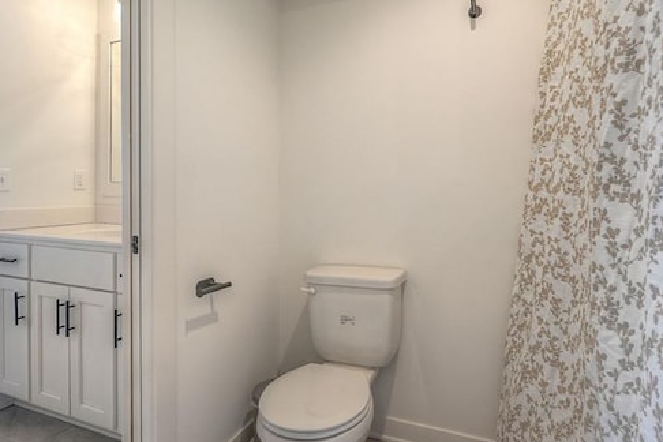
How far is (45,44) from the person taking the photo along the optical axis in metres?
1.99

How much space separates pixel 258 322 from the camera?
1.80 metres

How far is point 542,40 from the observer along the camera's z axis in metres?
1.44

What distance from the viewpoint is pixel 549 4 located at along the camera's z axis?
4.63 feet

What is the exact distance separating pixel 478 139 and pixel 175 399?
1531mm

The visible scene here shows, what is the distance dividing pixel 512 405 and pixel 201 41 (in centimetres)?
179

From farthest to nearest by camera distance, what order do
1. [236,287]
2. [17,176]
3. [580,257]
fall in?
[17,176] → [236,287] → [580,257]

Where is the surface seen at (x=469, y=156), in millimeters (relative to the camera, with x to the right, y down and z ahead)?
(594, -282, 1567)

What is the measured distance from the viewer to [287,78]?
1.85 meters

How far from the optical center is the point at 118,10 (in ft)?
6.79

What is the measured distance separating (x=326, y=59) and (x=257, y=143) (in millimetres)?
539

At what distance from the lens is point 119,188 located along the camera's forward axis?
2.16m

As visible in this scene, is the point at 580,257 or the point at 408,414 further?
the point at 408,414

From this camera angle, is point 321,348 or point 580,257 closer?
point 580,257

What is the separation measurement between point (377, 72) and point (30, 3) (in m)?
1.90

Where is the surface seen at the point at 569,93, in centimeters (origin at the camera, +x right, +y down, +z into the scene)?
(75, -40, 114)

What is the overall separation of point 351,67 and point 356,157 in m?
0.43

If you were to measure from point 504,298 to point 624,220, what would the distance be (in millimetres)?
850

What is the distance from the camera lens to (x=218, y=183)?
1488mm

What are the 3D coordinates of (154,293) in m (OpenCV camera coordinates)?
(-0.57, 0.23, 1.22)

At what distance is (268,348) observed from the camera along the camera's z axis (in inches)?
74.0

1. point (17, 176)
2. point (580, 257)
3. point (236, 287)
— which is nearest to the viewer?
point (580, 257)

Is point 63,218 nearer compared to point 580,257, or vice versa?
point 580,257
